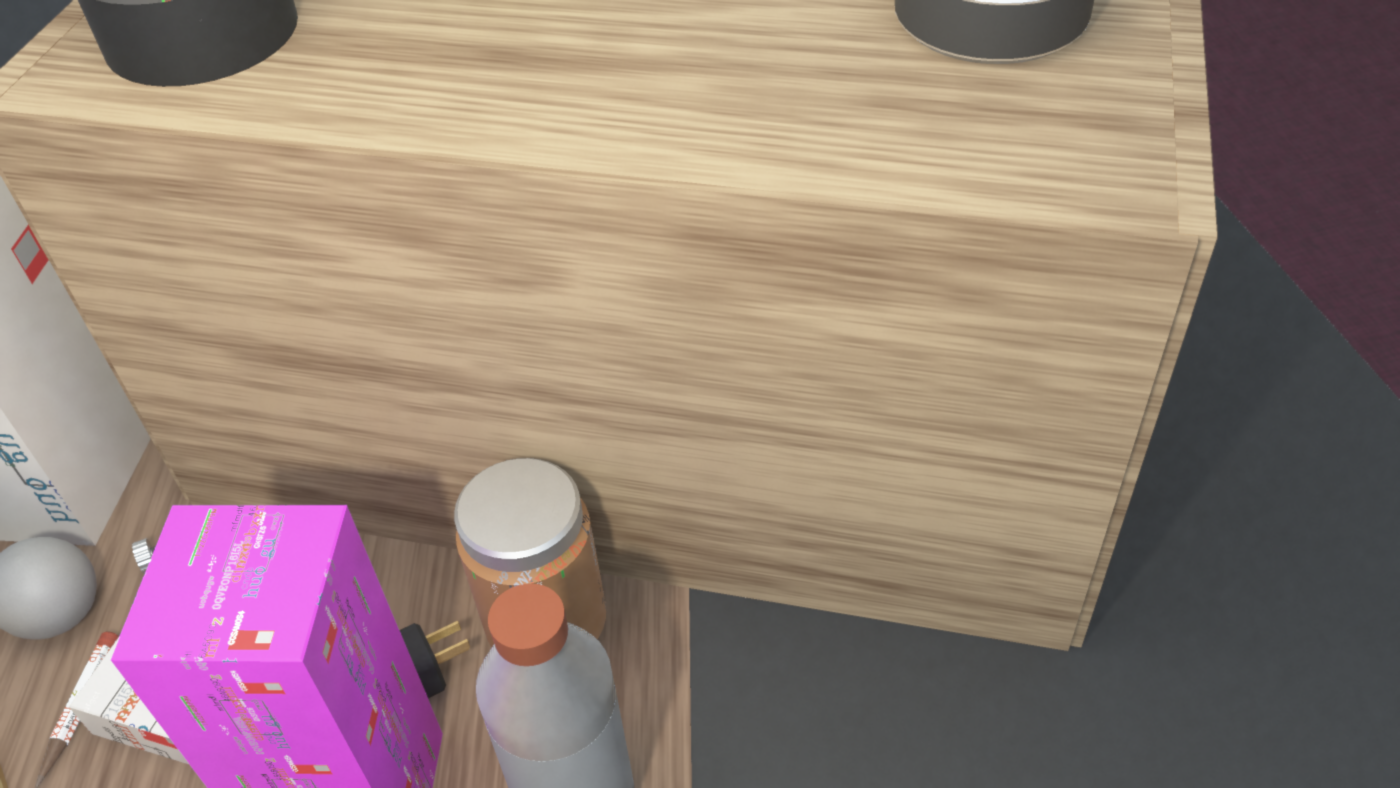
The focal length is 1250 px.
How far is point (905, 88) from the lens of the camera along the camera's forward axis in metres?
0.522

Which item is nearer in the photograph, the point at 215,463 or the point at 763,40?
the point at 763,40

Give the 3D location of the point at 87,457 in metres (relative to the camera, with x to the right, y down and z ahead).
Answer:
(-0.352, 0.036, 0.719)

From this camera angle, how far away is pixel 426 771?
0.607 m

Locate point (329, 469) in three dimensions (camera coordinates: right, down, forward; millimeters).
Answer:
(-203, 41, 686)

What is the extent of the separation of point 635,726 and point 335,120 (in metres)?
0.327

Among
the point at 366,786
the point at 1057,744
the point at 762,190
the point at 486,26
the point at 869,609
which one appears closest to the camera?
the point at 762,190

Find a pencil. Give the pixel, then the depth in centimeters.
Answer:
[68, 716], 64.5 centimeters

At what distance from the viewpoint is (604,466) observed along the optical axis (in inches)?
24.67

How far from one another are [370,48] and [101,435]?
1.045 ft

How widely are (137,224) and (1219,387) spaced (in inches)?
24.23

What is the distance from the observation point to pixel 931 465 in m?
0.570

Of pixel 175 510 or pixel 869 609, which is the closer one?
pixel 175 510

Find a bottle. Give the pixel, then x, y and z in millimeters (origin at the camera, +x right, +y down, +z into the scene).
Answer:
(550, 697), at (-60, 122, 502)

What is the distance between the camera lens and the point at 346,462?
2.220 ft

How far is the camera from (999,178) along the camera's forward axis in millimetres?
478

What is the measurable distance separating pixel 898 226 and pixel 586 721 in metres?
0.235

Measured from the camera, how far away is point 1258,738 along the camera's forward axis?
0.616 m

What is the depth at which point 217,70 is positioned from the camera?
54.9cm
